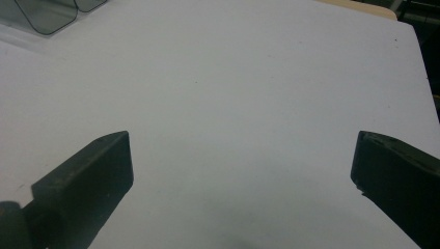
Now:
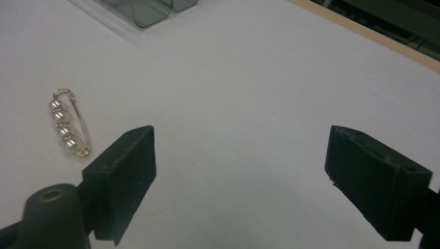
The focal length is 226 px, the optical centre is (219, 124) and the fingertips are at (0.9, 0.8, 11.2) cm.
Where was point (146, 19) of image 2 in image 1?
[50, 25]
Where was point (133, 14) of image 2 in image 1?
[29, 22]
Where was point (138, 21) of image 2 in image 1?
[40, 29]
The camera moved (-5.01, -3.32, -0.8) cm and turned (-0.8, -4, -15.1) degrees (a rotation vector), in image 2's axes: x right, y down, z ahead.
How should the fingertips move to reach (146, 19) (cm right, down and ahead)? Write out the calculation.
Match in image 1: (50, 25)
Lens distortion: small
Without the rotation = (50, 25) rotated by (0.8, 4, 15.1) degrees = (102, -12)
Disparity in x = 102 - 146 = -44 px
Pixels from centre = 102 - 219 = -117 px
Depth = (focal length * move right - pixels from centre * move ahead) / disparity = (226 * (-5.01) - (-117) * (-0.8)) / (-44) = (-1132.26 - 93.6) / (-44) = -1225.86 / (-44) = 27.9 cm
Right of the camera: about -9.0 cm
Down from the camera: about -13.2 cm
From the fingertips = (right, down, depth) - fingertips = (-9.0, -13.2, 27.9) - (0.9, 0.8, 11.2) = (-9.9, -14.0, 16.7) cm
Would closing now pinch that exact spot? no
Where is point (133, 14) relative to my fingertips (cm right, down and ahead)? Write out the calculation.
Match in image 1: (29, 22)
Lens distortion: small
Without the rotation = (29, 22) rotated by (0.8, 4, 15.1) degrees = (84, -19)
Disparity in x = 84 - 133 = -49 px
Pixels from centre = 84 - 219 = -135 px
Depth = (focal length * move right - pixels from centre * move ahead) / disparity = (226 * (-5.01) - (-135) * (-0.8)) / (-49) = (-1132.26 - 108) / (-49) = -1240.26 / (-49) = 25.3 cm
Right of the camera: about -9.7 cm
Down from the camera: about -12.6 cm
From the fingertips = (right, down, depth) - fingertips = (-9.7, -12.6, 25.3) - (0.9, 0.8, 11.2) = (-10.6, -13.4, 14.1) cm
Would closing now pinch that exact spot? no
